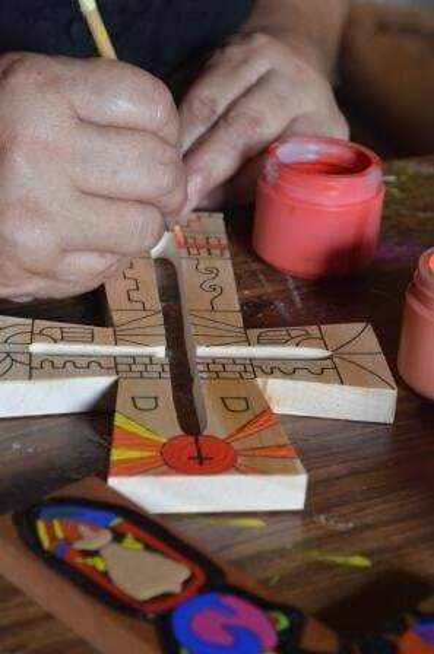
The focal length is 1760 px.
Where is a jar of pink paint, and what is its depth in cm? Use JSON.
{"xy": [319, 208], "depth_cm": 79.9}
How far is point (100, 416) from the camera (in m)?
0.700
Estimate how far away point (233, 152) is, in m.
0.872
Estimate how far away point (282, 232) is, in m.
0.813
